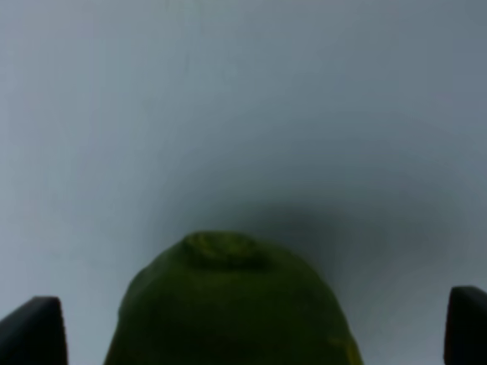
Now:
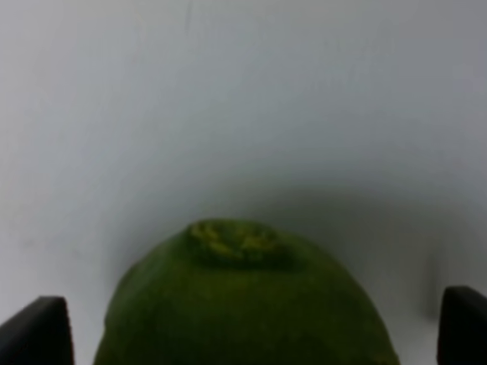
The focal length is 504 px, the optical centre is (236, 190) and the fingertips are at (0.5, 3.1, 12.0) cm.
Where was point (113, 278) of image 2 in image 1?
[128, 278]
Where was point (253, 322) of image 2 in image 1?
[233, 311]
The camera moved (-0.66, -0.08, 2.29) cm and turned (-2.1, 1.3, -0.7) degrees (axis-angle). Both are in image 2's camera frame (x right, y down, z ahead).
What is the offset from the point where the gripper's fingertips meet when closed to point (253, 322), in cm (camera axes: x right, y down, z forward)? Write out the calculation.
In image 1: (233, 311)
Lens distortion: small
Corrected for the turn = (233, 311) rotated by (2.1, -1.3, 0.7) degrees = (220, 292)
Shift in x = 220 − 253 = -33 px
Pixels from centre = 220 − 236 = -16 px
Depth = (focal length × move right − pixels from centre × move ahead) / shift = (504 × (-0.66) − (-16) × 2.29) / (-33) = (-332.64 − (-36.64)) / (-33) = -296 / (-33) = 9.0 cm
Right of the camera = (x − centre x) × depth / focal length = (253 − 236) × 9.0 / 504 = 0.3 cm
Down from the camera = (y − centre y) × depth / focal length = (322 − 190) × 9.0 / 504 = 2.4 cm
Offset = (right, down, depth) − fingertips = (0.3, 2.4, 9.0) − (0.5, 3.1, 12.0) = (-0.2, -0.7, -3.0) cm
Between the fingers? no
